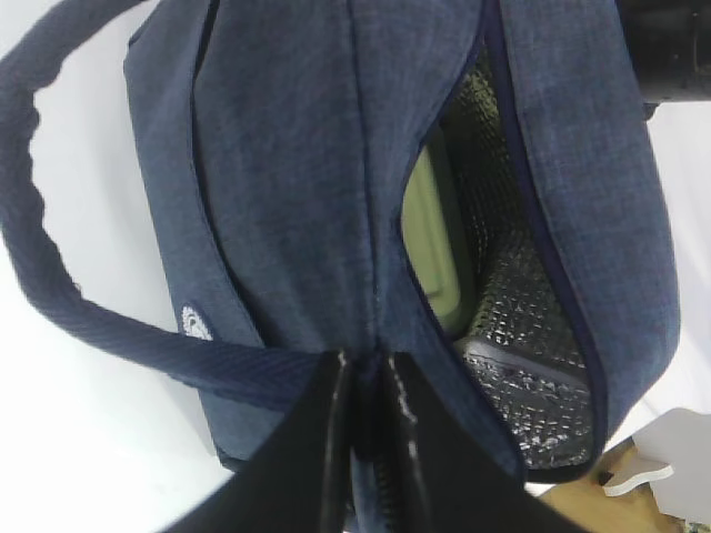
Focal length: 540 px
### Of the spot at pixel (146, 291) and the spot at pixel (394, 441), which lies nearer to the camera?
The spot at pixel (394, 441)

### Of the spot at pixel (584, 518) and the spot at pixel (101, 261), which lies nearer to the camera?
The spot at pixel (101, 261)

### Of the spot at pixel (374, 371) and the spot at pixel (194, 422), which lies nearer to the camera?
The spot at pixel (374, 371)

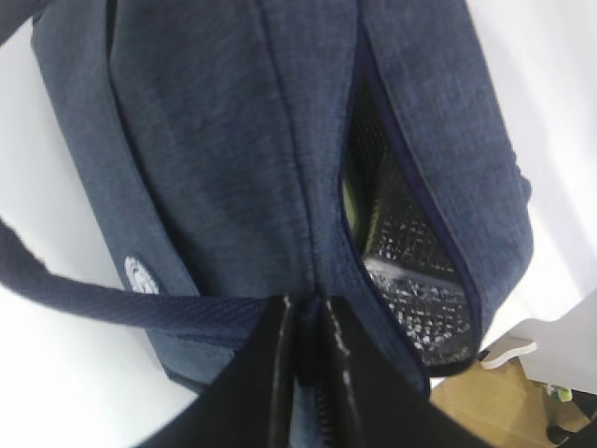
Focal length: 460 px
### Of the zipper at (304, 322) and the spot at pixel (567, 377), which lies nearer to the camera?
The zipper at (304, 322)

### Of the spot at pixel (16, 330) and the spot at pixel (274, 308), which lies nearer to the camera?
The spot at pixel (274, 308)

### Of the spot at pixel (312, 226) and the spot at pixel (198, 422), which lies nearer to the camera?
The spot at pixel (198, 422)

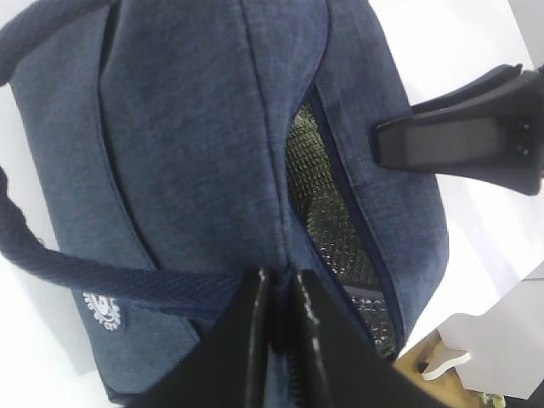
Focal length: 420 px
### Of the spot at pixel (485, 194) and the spot at pixel (462, 326), which lies nearer to the camera?
The spot at pixel (485, 194)

### Of the spot at pixel (21, 334) and the spot at pixel (248, 267), which lies nearer to the camera?
The spot at pixel (248, 267)

### Of the spot at pixel (255, 284) and the spot at pixel (533, 303), which lies nearer to the camera?
The spot at pixel (255, 284)

